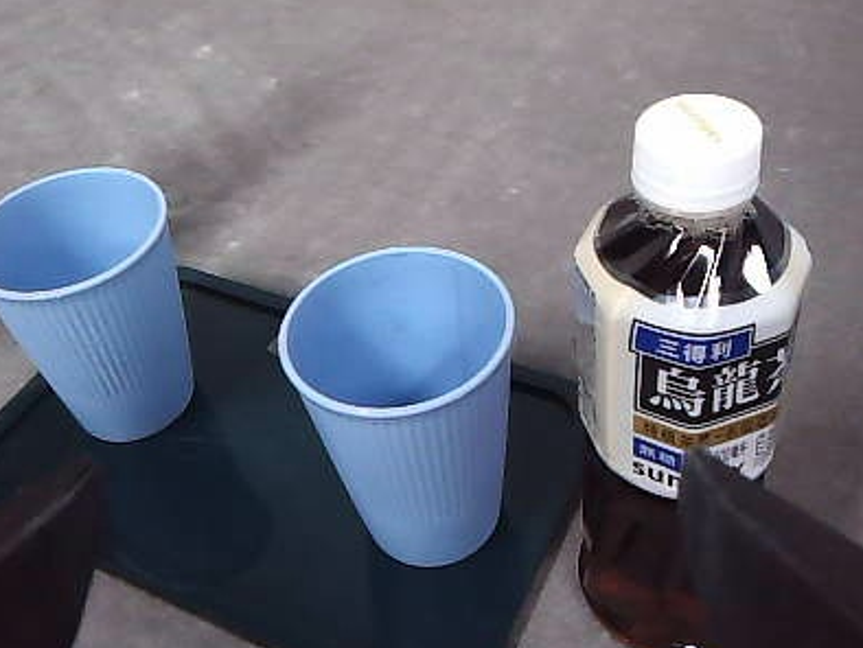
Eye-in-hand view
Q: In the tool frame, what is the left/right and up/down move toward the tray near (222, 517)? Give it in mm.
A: 71 mm to the left / 184 mm down
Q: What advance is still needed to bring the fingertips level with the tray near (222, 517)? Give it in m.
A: 0.244 m
